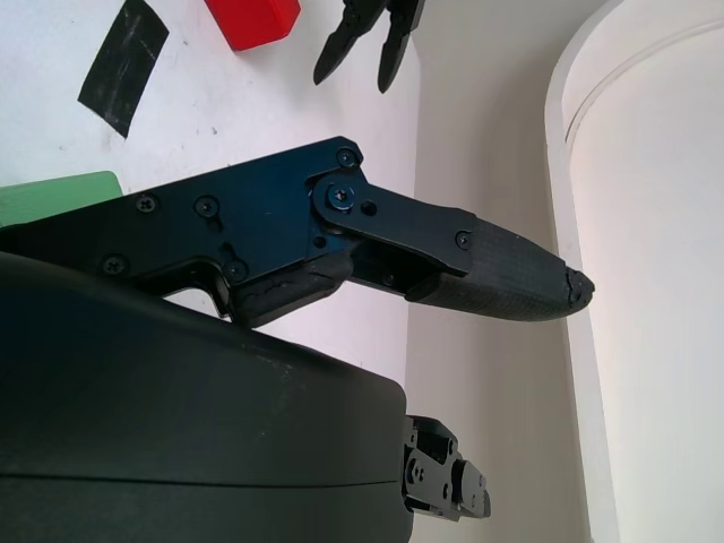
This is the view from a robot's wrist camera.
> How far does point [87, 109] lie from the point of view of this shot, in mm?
219
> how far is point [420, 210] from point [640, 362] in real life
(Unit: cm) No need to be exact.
71
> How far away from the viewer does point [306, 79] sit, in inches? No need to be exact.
18
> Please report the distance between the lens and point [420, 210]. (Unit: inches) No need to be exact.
4
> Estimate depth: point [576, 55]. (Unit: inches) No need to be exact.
32
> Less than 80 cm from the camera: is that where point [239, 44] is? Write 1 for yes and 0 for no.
1
